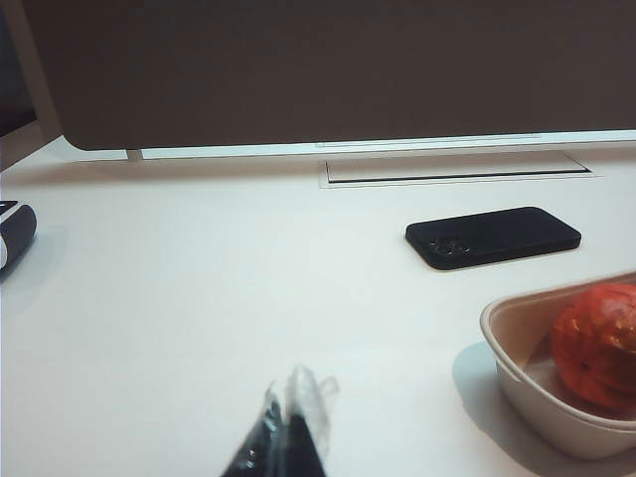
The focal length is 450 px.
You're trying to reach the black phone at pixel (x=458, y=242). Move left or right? right
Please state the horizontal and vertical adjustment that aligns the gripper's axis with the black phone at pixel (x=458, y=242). right by 0.139 m; down by 0.143 m
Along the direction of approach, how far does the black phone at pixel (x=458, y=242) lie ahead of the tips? approx. 0.331 m
